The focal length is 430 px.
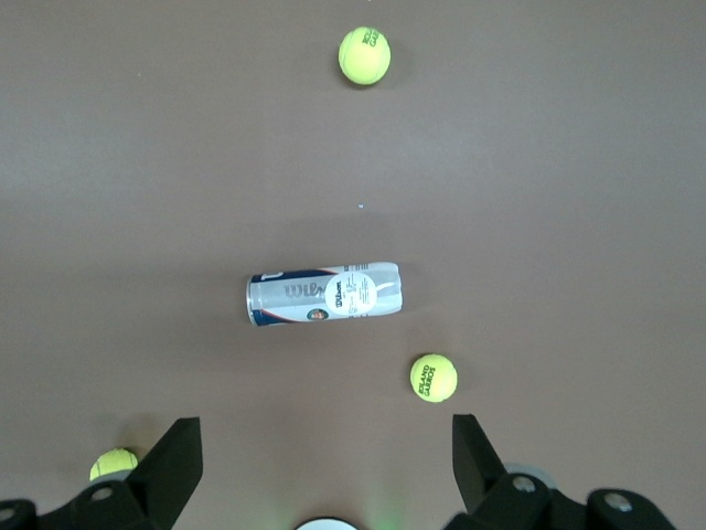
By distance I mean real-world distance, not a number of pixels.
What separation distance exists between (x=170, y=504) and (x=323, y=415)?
22.77 inches

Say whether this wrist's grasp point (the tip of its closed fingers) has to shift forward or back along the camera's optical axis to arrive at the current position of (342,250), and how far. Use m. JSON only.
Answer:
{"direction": "forward", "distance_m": 0.473}

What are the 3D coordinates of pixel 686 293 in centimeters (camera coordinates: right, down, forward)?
(50.2, 4.0, 64.1)

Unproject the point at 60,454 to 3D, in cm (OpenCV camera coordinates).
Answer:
(-48.6, 30.9, 69.6)

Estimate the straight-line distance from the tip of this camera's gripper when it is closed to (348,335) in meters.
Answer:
0.496

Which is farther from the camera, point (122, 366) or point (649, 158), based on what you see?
point (122, 366)

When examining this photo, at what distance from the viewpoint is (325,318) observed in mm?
593

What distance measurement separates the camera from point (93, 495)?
4.03 inches

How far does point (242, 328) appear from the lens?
65.8cm

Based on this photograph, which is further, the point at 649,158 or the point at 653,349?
the point at 653,349

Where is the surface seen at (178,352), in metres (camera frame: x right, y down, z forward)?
(-0.277, 0.134, 0.665)

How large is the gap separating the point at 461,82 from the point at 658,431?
62.7 centimetres

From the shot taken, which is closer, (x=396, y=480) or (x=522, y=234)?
(x=522, y=234)

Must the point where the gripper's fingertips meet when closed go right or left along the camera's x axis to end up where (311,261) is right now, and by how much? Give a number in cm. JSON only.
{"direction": "left", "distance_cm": 5.5}

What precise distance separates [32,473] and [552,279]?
0.893m

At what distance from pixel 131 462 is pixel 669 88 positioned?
0.969 meters

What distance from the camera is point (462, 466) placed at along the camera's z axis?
14.0 centimetres

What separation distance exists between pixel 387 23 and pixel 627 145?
0.381 m

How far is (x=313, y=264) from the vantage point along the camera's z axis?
2.102 ft

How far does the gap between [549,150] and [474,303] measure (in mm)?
245

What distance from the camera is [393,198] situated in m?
0.623

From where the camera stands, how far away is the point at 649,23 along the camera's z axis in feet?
1.905

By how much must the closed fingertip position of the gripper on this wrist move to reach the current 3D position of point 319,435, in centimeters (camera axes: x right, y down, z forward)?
(-4.8, 21.2, 52.2)

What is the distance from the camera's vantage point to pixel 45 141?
0.613 metres

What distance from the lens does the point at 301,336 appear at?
25.95 inches
